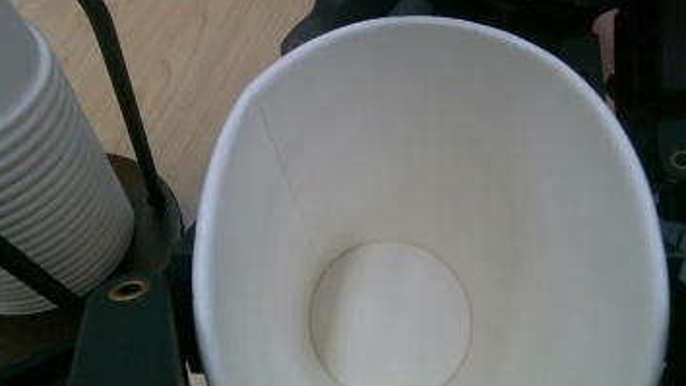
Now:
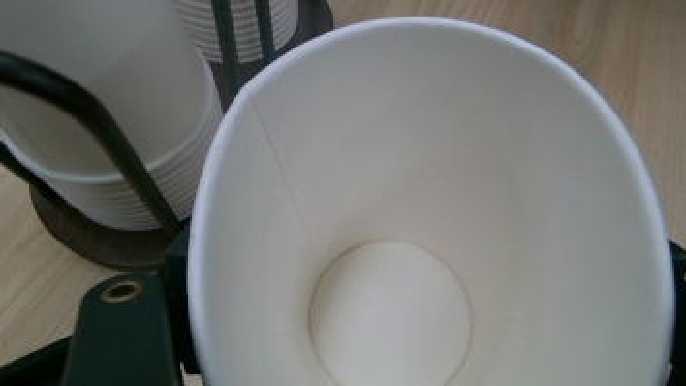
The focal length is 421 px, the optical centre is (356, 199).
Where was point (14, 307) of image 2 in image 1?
out of view
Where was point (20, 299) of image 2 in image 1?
out of view
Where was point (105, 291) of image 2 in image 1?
on the gripper
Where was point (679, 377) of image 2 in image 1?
on the gripper
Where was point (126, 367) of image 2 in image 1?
on the gripper
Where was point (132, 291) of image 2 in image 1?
on the gripper
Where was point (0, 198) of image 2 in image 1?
out of view
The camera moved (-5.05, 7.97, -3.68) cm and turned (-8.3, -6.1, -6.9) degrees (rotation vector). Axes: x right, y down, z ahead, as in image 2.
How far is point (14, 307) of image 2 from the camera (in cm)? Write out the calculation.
Match in image 1: out of view, so can't triangulate
Depth by eye ≈ 17.7 cm
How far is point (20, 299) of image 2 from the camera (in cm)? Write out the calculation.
Match in image 1: out of view, so can't triangulate
Depth by eye ≈ 17.8 cm
